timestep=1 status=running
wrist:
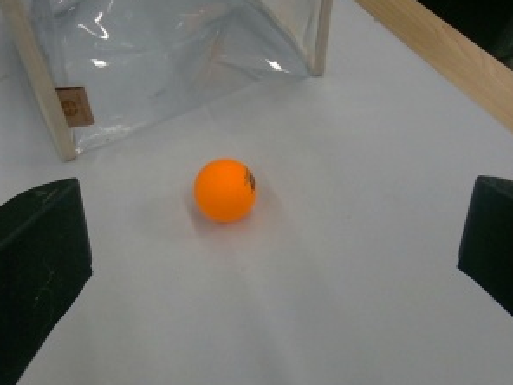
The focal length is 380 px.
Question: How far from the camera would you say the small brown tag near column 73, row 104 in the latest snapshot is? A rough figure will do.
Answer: 25 centimeters

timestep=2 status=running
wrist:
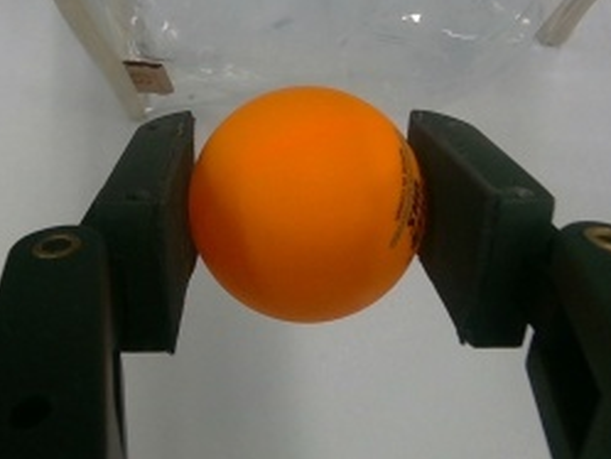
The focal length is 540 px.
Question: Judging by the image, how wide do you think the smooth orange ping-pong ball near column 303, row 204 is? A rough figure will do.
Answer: 4 centimeters

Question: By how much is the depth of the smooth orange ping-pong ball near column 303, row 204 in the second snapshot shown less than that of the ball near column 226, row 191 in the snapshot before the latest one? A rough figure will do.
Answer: 14 centimeters

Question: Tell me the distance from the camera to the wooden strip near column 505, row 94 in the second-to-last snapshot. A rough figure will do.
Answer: 36 centimeters

